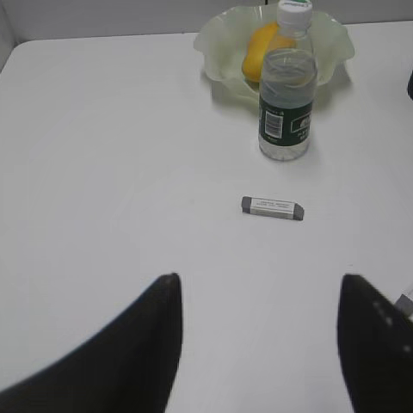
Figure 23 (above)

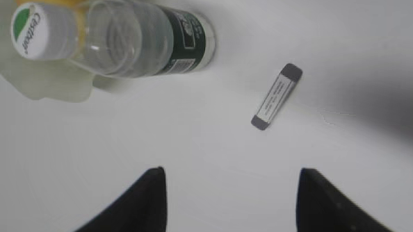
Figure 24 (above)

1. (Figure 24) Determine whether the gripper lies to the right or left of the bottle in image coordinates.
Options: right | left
right
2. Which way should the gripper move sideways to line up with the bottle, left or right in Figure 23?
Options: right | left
right
